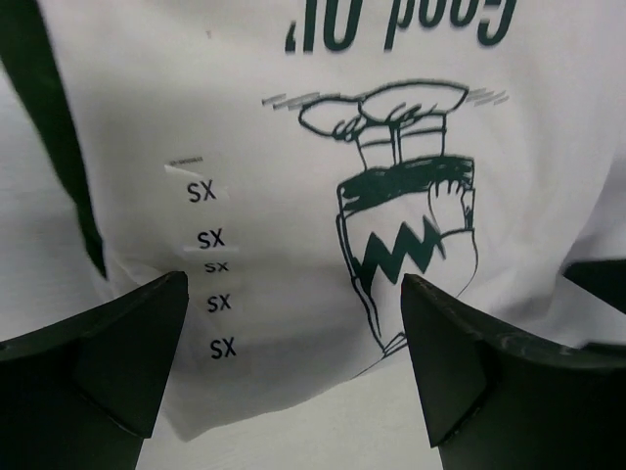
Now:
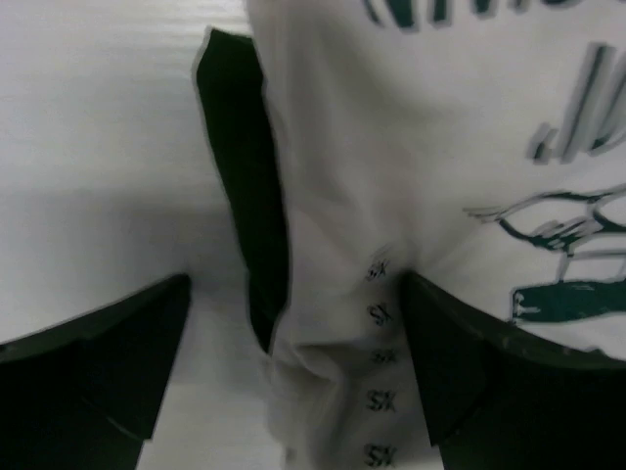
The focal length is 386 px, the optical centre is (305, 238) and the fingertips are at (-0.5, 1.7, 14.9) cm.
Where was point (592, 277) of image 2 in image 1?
[379, 164]
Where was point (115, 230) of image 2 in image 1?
out of view
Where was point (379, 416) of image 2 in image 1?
[217, 315]
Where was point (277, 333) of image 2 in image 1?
[106, 255]
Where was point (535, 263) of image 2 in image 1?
[342, 158]
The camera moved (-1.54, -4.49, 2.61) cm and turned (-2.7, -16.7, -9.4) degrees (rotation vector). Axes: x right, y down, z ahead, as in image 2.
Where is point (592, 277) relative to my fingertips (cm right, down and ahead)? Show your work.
Match in image 1: (379, 164)
Lens distortion: small
With the camera's turn undone = (379, 164) rotated by (2.7, 16.7, 9.4) degrees = (522, 160)
Parallax in y = 160 - 277 = -117 px
Pixels from centre = 160 - 238 = -78 px
Depth = (focal length * move down - pixels from centre * move ahead) / parallax = (386 * (-4.49) - (-78) * 2.61) / (-117) = (-1733.14 - (-203.58)) / (-117) = -1529.56 / (-117) = 13.1 cm
Right of the camera ≈ 9.9 cm
Down from the camera ≈ 1.3 cm
From the fingertips = (right, down, depth) - fingertips = (9.9, 1.3, 13.1) - (-0.5, 1.7, 14.9) = (10.4, -0.4, -1.8) cm
Between the fingers? no
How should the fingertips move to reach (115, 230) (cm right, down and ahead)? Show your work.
Match in image 1: out of view, so can't triangulate
Depth by eye ≈ 13.9 cm
Right of the camera = (x - centre x) * depth / focal length = (115 - 305) * 13.9 / 386 = -6.8 cm
Down from the camera = (y - centre y) * depth / focal length = (230 - 238) * 13.9 / 386 = -0.3 cm
From the fingertips = (right, down, depth) - fingertips = (-6.8, -0.3, 13.9) - (-0.5, 1.7, 14.9) = (-6.3, -2.0, -1.0) cm
Between the fingers? no
